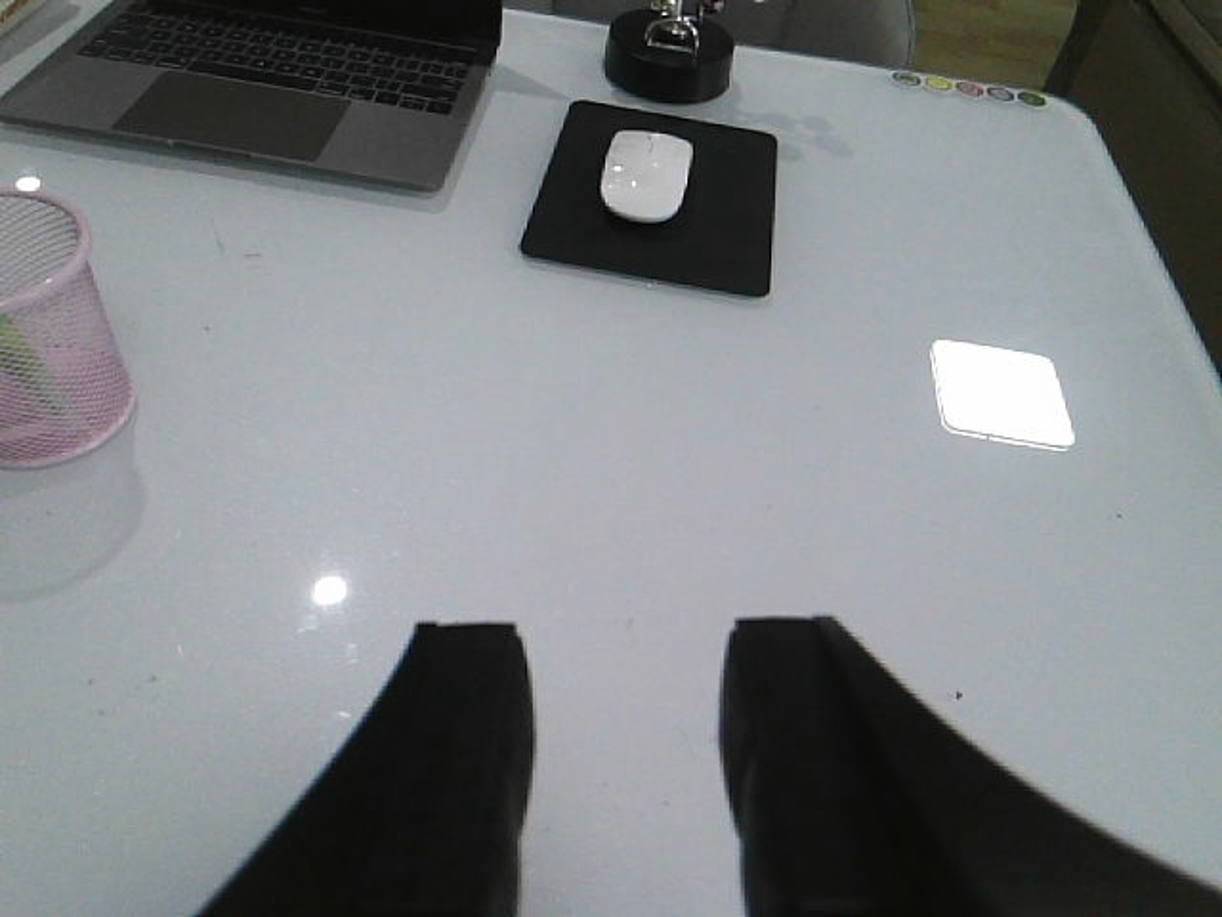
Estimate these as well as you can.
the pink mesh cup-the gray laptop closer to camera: the pink mesh cup
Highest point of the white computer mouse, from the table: 24 millimeters
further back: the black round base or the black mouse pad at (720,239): the black round base
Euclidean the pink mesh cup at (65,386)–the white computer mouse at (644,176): 376 millimeters
